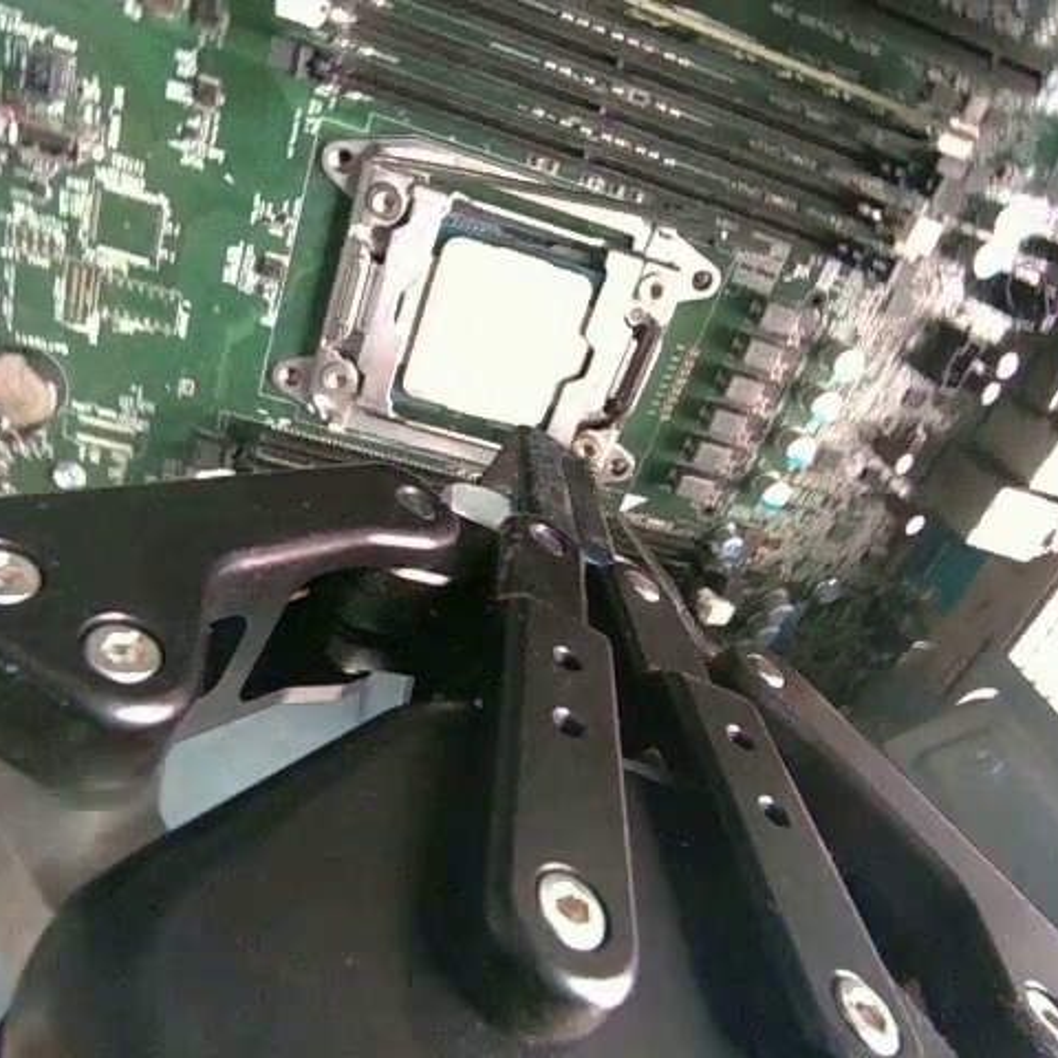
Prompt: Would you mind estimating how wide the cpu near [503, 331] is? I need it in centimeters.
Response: My estimate is 4.4 cm.

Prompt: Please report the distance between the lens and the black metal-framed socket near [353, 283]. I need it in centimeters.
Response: Around 21.5 cm.

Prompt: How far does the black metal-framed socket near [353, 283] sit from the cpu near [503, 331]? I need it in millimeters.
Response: ~39 mm

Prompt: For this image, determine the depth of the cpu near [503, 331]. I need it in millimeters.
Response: The camera is 222 mm from the cpu near [503, 331].

